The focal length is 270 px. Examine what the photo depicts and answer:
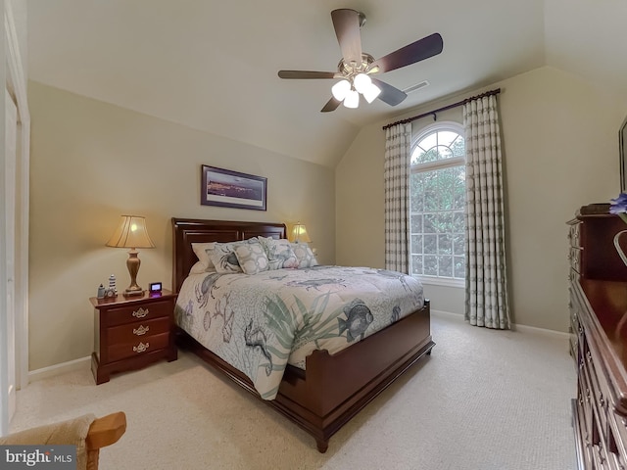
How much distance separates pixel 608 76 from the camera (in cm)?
251

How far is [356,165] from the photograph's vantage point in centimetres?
498

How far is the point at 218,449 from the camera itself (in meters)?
1.53

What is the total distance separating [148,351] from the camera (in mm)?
2469

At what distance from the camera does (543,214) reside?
3.20m

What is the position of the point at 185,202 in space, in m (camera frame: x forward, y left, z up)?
(3.27, 1.55, 0.40)

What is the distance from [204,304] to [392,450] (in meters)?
1.84

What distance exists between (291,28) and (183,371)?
3.30 metres

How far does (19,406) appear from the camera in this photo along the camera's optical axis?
6.23ft

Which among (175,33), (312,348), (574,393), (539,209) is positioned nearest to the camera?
(312,348)

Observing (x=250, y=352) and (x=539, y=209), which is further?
(x=539, y=209)

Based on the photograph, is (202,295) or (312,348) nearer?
(312,348)

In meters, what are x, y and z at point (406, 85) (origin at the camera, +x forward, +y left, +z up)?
(3.47, -1.19, 1.92)

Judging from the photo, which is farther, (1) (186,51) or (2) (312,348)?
(1) (186,51)

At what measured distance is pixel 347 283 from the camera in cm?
215

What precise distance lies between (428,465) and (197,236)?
2.98m

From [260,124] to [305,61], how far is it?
110 cm

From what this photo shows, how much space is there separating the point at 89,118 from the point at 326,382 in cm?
316

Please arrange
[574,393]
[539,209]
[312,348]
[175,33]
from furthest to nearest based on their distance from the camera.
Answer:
[539,209]
[175,33]
[574,393]
[312,348]

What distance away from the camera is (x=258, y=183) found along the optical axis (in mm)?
3984

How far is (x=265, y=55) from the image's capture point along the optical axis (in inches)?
113

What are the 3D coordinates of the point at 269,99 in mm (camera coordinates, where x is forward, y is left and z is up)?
(3549, 574, 1787)

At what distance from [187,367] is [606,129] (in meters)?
4.87
